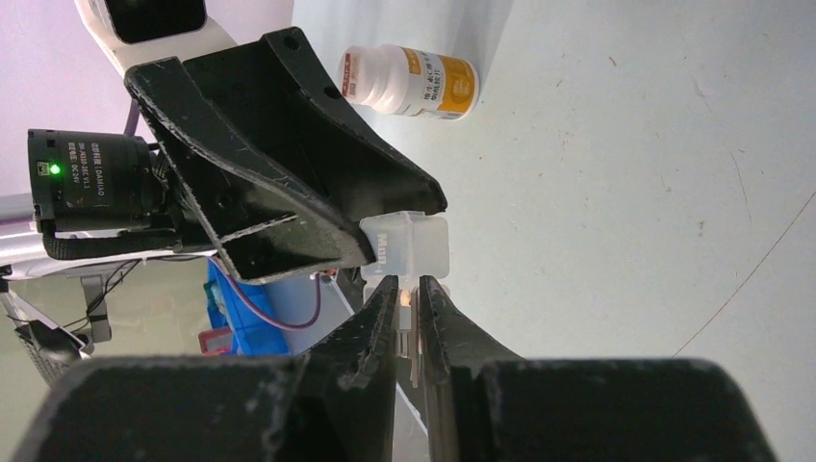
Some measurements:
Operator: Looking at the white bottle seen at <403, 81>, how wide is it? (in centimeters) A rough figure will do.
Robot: 5 cm wide.
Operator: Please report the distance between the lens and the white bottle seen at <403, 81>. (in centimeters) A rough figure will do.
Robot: Estimated at 29 cm.
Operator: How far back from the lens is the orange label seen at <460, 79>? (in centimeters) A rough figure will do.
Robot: Roughly 32 cm from the viewpoint.
